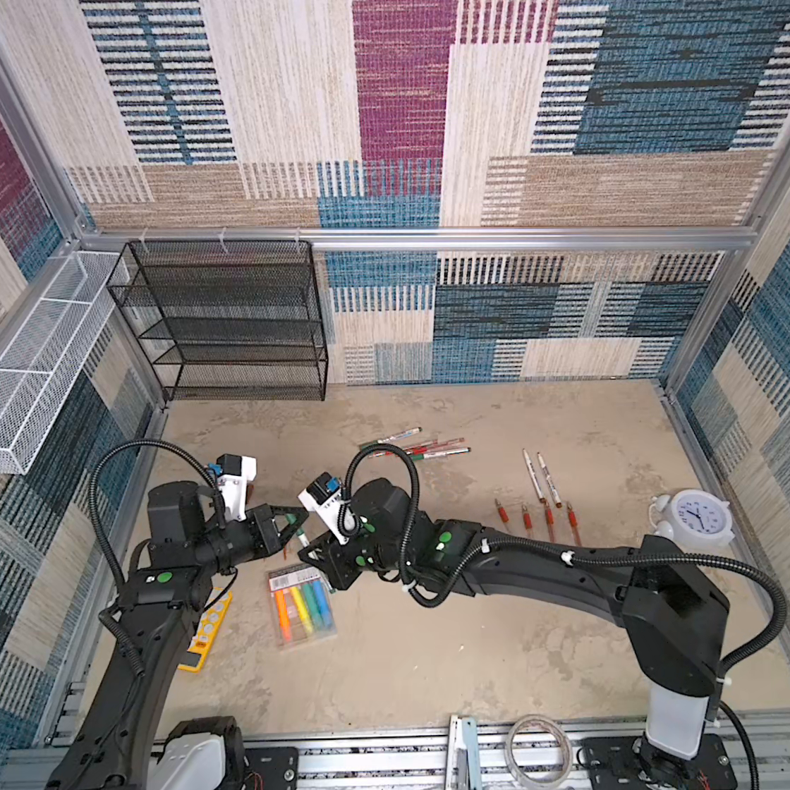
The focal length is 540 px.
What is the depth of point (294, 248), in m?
0.94
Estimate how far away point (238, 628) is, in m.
0.89
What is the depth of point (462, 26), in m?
0.72
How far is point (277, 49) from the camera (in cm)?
73.9
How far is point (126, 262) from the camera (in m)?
0.93
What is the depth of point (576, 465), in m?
1.09
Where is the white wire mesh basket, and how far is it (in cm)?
(4, 425), 71.9 cm
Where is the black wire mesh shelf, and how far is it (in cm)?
(215, 320), 111.3 cm
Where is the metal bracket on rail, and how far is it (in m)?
(462, 772), 0.734 m
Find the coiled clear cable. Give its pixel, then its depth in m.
(544, 719), 0.779 m
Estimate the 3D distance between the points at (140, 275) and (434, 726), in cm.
91.5
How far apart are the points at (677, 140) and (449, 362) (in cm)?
57.8
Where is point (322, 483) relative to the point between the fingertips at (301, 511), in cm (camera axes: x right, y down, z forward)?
4.4, -4.9, -9.0
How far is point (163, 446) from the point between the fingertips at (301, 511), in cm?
21.5
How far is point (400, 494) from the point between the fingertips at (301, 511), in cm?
22.1
